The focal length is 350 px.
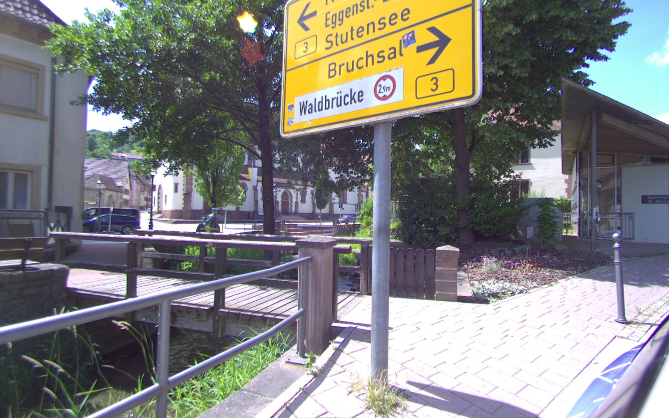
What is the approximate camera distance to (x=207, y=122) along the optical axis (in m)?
10.4

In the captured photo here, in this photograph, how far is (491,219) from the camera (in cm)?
1163

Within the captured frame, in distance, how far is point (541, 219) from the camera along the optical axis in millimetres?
10826

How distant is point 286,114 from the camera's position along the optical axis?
3178mm

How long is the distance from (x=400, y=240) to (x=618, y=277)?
1023 centimetres

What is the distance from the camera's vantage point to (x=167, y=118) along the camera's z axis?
10209 millimetres

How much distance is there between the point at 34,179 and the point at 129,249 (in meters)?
7.94

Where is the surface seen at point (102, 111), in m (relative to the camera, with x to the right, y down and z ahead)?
(-7.58, -3.00, 11.50)

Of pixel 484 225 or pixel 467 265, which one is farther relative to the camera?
pixel 484 225

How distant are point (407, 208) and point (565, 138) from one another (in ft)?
23.7

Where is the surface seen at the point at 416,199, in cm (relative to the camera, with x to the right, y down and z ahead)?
(348, -23, 1385)

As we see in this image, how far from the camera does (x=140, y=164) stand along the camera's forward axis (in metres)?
13.0

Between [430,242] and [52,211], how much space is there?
12663mm

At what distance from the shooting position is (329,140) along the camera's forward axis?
14507 mm

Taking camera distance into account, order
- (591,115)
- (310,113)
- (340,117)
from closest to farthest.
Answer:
1. (340,117)
2. (310,113)
3. (591,115)

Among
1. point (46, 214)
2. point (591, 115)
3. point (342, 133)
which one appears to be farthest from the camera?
point (342, 133)

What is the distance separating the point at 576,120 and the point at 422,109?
1232cm

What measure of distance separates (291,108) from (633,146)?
1623 cm

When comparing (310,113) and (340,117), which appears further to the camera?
(310,113)

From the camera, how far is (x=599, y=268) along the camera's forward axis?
7.20m

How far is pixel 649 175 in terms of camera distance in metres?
13.4

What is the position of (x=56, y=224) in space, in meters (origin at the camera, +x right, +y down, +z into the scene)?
(-7.52, 0.52, 9.50)
